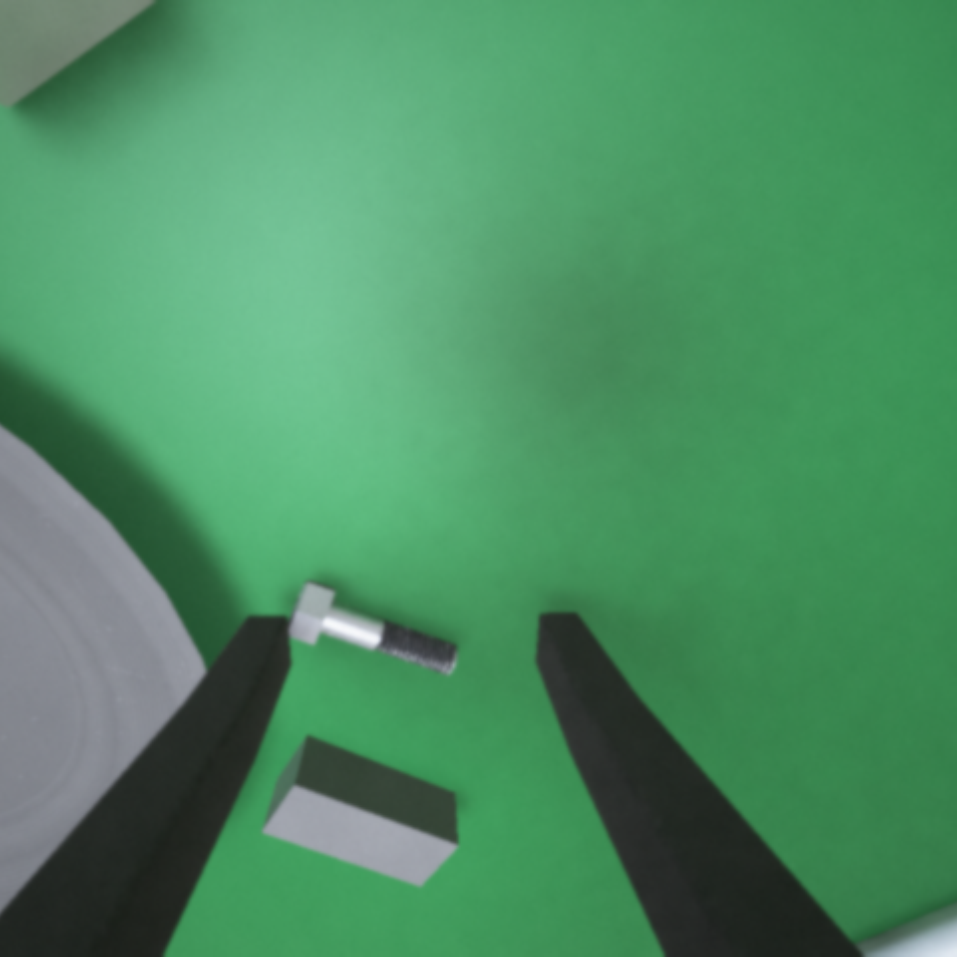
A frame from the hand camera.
the block at pixel [363, 812] range from camera (centimetres): 12.9
nearest fingertip candidate the bolt vs the point at [312, 391]: bolt
delta to the point at [856, 353] (gripper frame) (centimetres): right: 9.1, up: 6.2, forward: 0.5
the block at pixel [363, 812] horizontal side vs hand: left
the block at pixel [363, 812] vertical displacement from end effector boresight, wrist camera (centimetres): down: 5.5
